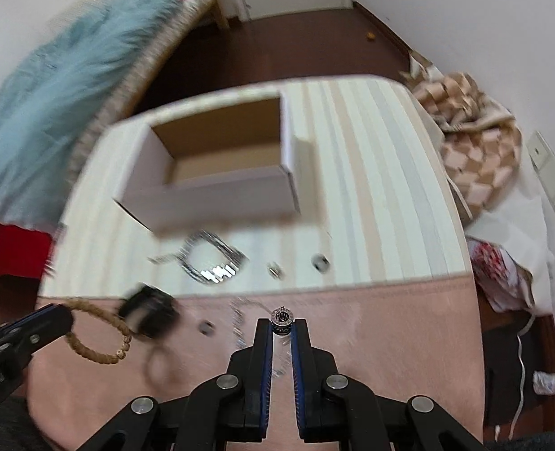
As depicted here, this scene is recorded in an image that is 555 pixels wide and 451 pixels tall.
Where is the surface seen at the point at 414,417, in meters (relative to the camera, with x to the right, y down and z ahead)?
(0.033, 0.045, 0.049)

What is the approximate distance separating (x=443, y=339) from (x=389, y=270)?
0.082 metres

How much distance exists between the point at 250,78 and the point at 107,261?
1272mm

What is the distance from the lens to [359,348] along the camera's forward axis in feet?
0.678

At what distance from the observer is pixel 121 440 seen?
42mm

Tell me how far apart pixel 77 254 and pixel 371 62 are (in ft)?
4.870

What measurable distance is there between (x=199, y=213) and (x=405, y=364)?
243 millimetres

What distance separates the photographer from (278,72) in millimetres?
1270

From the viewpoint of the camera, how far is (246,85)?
1.257 metres

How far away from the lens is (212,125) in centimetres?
32.1

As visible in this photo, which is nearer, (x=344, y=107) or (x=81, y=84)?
(x=344, y=107)

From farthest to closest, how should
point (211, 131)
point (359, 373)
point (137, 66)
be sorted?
point (137, 66) > point (211, 131) > point (359, 373)

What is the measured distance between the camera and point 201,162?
1.142 feet

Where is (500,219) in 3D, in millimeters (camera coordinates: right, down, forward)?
(531, -32, 503)

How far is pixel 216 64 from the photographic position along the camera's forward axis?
147.3 cm

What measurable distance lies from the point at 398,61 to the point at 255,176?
4.738 feet

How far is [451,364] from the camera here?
0.180 m

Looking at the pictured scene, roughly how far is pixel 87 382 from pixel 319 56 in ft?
5.281

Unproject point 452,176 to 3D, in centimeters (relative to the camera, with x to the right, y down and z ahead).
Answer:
(43.0, -13.3, 58.0)

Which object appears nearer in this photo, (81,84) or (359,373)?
(359,373)

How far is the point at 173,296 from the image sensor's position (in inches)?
10.34

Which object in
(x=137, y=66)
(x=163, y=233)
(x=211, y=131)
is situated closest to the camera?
(x=163, y=233)

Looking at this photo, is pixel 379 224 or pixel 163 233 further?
pixel 163 233
